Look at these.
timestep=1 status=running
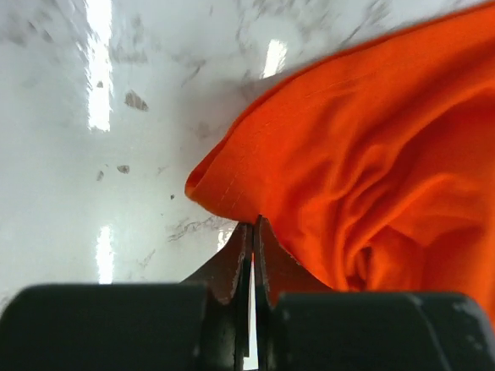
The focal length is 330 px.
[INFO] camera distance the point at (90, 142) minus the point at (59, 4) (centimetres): 2.9
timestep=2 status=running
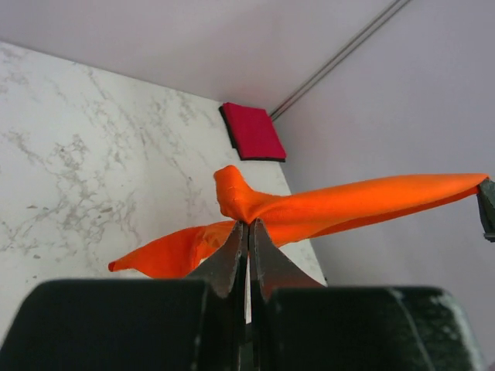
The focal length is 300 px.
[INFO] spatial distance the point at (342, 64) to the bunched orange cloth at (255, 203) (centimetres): 99.2
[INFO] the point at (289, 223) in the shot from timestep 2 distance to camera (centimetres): 17.4
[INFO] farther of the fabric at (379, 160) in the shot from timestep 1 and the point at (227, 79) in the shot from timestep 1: fabric at (379, 160) in the shot from timestep 1
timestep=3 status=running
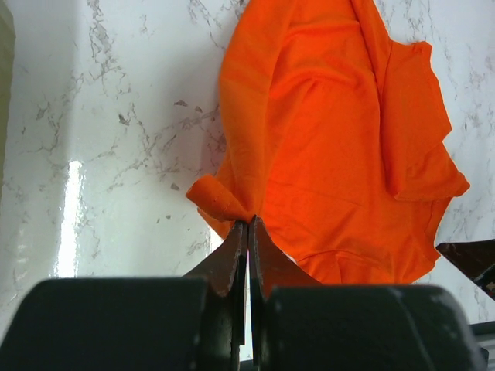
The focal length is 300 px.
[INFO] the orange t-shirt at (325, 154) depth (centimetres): 40.1
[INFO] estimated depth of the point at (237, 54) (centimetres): 32.4
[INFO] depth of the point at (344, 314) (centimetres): 3.1
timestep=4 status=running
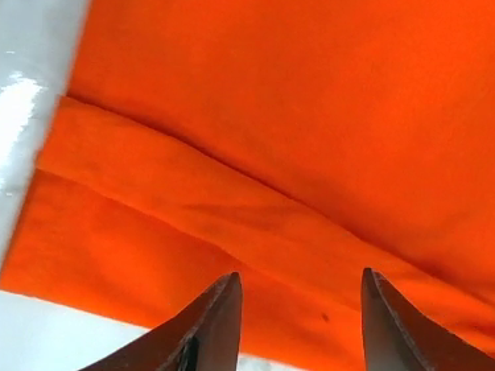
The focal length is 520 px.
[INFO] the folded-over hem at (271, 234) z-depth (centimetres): 26.9
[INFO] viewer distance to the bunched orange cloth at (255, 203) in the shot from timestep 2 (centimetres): 16.9
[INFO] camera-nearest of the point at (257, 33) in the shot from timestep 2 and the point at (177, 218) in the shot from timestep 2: point at (177, 218) in the shot from timestep 2
